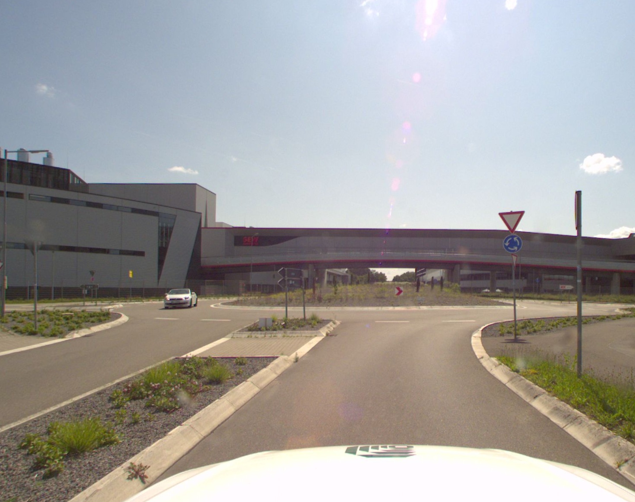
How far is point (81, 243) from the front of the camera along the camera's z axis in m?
60.5

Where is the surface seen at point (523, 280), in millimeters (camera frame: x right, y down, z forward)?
(26550, 3576, 50389)

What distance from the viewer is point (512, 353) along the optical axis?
759 cm

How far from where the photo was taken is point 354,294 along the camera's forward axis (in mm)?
32261

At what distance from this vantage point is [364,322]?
660 inches

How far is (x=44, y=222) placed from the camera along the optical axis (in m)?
58.5

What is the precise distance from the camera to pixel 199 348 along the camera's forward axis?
35.6 ft

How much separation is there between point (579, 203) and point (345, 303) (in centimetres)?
2157

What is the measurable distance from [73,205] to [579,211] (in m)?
65.1

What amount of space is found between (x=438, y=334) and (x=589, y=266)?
199 ft

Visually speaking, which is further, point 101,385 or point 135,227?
point 135,227

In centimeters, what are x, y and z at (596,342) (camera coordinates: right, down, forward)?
(717, 228, 970)

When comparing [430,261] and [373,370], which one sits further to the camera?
[430,261]

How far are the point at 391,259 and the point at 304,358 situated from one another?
61.5m

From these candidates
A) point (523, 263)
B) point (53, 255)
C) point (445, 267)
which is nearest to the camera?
point (53, 255)

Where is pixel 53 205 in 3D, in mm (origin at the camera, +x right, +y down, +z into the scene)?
(-32915, -5489, 59112)

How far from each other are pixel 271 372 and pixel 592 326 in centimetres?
1261

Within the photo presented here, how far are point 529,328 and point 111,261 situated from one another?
6044cm

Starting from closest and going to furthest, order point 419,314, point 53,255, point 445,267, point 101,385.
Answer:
point 101,385 < point 419,314 < point 53,255 < point 445,267

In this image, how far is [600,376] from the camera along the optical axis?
5.43 m

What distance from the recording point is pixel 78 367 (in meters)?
8.80

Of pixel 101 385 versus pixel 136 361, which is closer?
pixel 101 385

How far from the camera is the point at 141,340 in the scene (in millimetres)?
13130
